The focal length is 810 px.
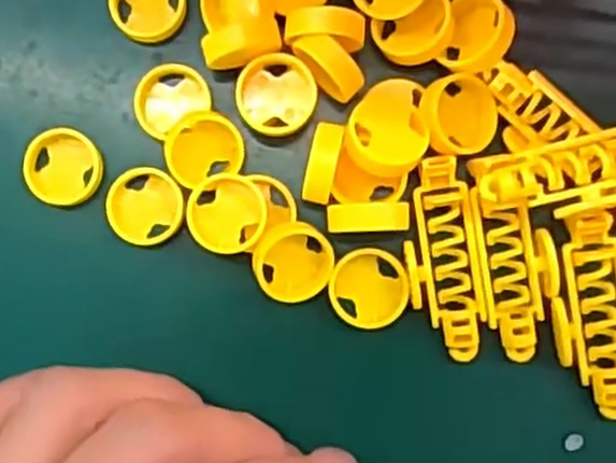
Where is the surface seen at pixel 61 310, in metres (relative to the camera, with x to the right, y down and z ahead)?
(-0.066, 0.021, 0.212)

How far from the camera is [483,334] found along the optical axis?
20.4cm

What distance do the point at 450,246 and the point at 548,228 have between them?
0.023m

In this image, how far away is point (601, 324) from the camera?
20.1 centimetres

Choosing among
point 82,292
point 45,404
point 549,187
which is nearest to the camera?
point 45,404

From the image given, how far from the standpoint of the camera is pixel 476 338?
0.202 m

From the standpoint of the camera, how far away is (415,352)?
0.671ft

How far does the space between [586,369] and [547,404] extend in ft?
0.041

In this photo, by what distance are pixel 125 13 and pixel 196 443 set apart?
0.110 m

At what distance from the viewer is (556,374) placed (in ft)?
0.671

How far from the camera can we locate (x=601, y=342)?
203 millimetres

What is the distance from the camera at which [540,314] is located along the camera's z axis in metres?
0.203

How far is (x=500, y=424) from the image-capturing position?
0.675 feet

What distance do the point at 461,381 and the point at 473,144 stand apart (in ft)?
0.190

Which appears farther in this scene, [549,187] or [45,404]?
[549,187]

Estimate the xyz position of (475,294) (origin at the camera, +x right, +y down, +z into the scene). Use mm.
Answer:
(40, 15, 202)

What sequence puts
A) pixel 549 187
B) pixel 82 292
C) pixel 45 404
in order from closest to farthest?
pixel 45 404 < pixel 549 187 < pixel 82 292

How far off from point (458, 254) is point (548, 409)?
4.4 centimetres

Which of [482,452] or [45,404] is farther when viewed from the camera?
[482,452]

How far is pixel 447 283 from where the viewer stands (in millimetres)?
203

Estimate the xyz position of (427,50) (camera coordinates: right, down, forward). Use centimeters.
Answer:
(2.9, -4.4, 20.2)

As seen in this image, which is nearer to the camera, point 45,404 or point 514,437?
point 45,404
